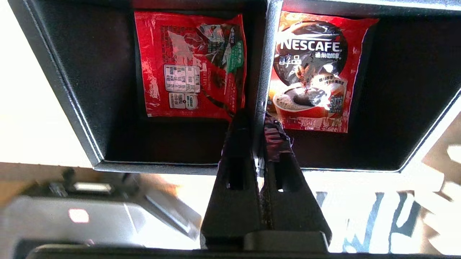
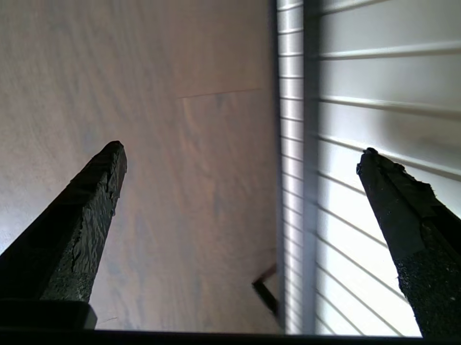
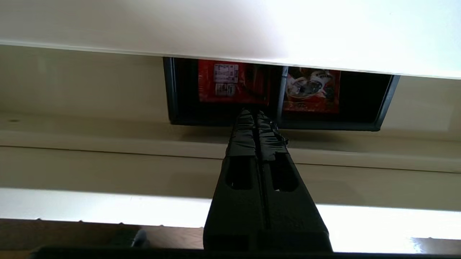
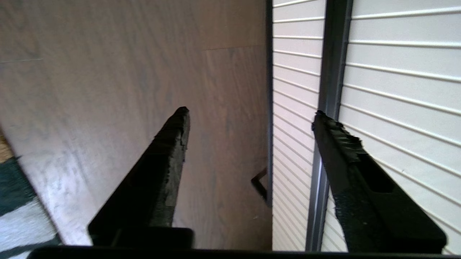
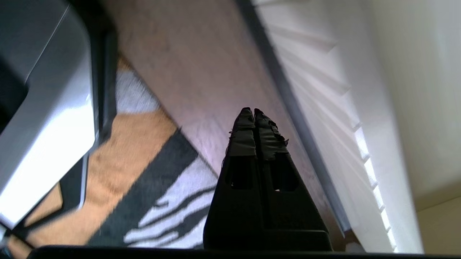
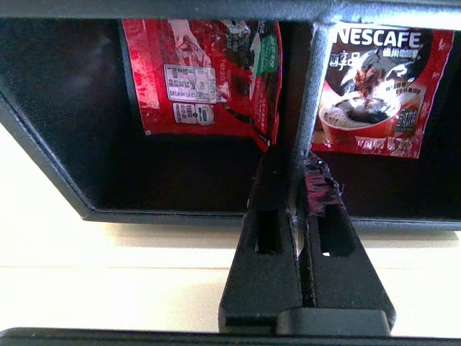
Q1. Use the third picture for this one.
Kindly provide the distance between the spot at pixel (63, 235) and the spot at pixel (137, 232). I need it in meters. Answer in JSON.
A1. {"value_m": 0.202}

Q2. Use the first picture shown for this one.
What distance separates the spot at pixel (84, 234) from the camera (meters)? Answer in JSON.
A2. {"value_m": 0.459}

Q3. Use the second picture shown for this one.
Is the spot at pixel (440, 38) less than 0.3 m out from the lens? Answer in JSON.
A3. {"value": true}

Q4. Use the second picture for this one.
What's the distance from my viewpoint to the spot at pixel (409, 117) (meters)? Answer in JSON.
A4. {"value_m": 0.188}

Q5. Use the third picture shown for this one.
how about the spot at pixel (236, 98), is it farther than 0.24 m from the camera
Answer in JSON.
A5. {"value": false}

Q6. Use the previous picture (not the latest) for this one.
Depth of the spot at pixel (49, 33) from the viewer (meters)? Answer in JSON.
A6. {"value_m": 0.230}

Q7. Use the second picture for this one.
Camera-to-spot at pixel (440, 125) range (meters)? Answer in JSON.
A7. {"value_m": 0.172}

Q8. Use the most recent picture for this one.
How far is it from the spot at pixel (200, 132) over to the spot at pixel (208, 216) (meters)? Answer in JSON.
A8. {"value_m": 0.058}

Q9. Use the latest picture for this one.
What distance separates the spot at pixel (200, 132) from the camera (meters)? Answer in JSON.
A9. {"value_m": 0.194}

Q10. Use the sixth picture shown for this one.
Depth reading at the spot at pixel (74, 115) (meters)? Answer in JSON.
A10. {"value_m": 0.142}

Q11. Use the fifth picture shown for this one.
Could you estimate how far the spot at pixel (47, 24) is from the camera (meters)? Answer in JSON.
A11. {"value_m": 0.226}

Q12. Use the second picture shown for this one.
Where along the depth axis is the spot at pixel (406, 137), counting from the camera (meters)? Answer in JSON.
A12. {"value_m": 0.192}

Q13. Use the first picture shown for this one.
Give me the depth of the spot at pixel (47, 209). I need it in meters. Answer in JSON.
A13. {"value_m": 0.452}

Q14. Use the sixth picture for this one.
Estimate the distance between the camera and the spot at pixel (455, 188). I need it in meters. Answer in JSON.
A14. {"value_m": 0.167}

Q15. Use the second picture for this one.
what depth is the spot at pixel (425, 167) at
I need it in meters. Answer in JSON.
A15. {"value_m": 0.184}

